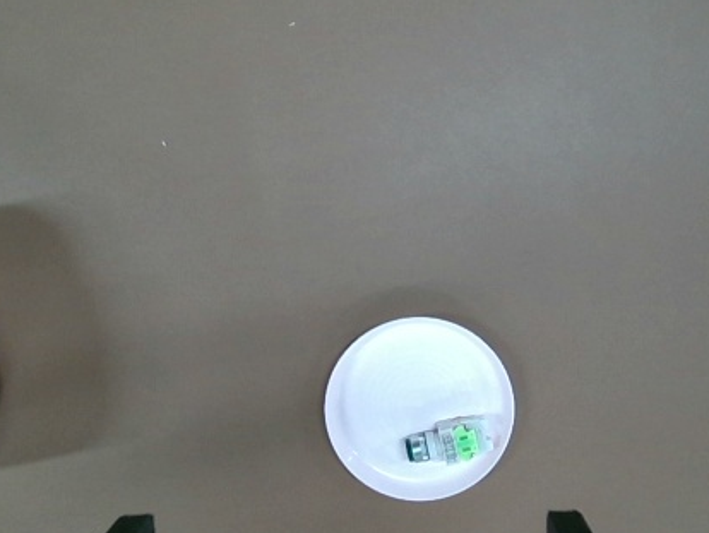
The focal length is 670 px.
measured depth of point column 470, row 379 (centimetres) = 64.3
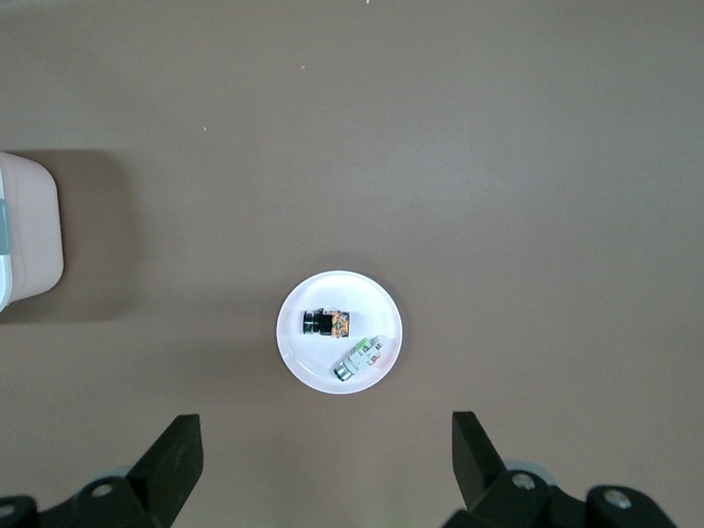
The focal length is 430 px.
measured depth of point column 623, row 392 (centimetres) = 64.2
